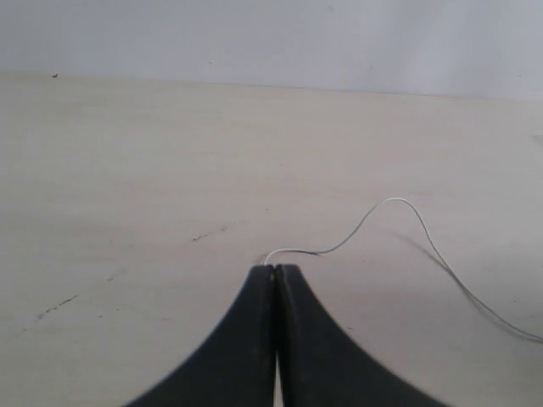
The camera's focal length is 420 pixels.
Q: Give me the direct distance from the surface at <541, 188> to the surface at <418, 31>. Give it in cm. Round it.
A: Estimated: 29cm.
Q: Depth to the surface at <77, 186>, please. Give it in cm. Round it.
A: About 42cm from the camera.
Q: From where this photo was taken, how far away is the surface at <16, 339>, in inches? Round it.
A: The surface at <16, 339> sits about 11in away.
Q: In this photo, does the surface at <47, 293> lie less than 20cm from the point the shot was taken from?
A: nope
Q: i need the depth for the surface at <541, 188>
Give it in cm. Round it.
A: 49cm or so.
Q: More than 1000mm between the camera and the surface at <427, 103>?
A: nope
